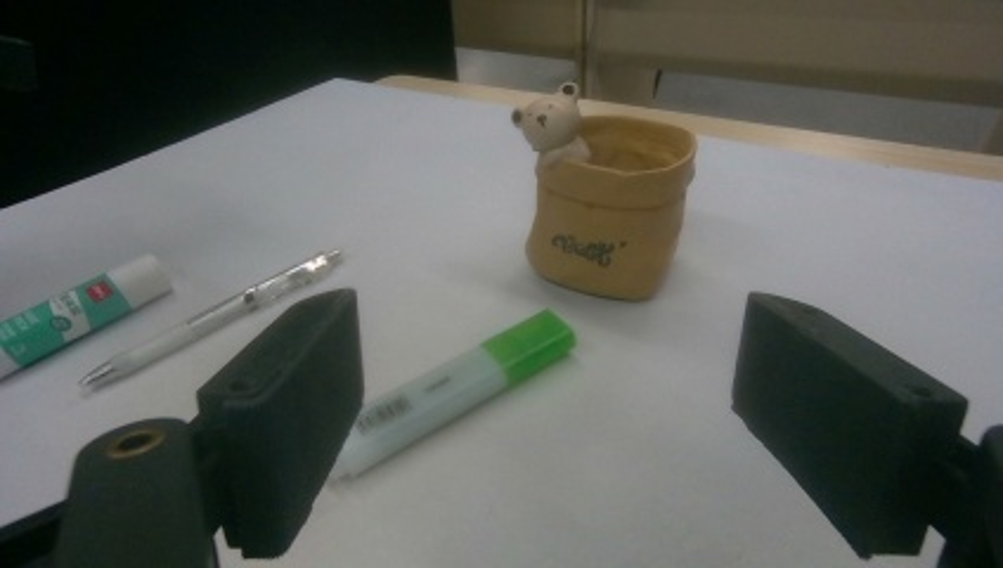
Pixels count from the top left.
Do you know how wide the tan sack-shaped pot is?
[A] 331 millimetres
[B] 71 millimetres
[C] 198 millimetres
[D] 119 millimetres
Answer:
[B] 71 millimetres
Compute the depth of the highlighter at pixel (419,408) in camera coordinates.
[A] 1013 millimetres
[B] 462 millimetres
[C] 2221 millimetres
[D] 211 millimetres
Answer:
[D] 211 millimetres
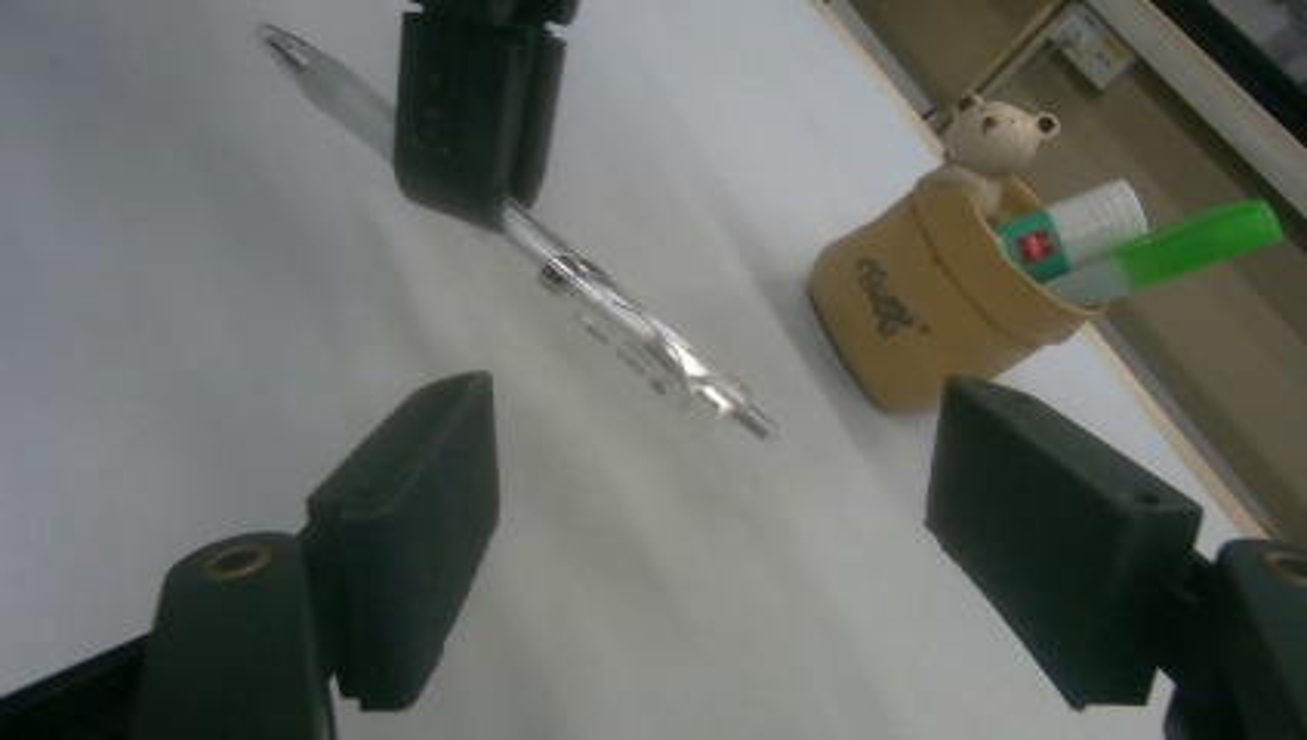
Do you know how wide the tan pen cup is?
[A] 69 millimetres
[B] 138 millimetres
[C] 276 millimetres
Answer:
[A] 69 millimetres
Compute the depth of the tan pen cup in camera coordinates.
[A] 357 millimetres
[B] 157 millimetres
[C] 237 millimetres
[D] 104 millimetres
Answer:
[C] 237 millimetres
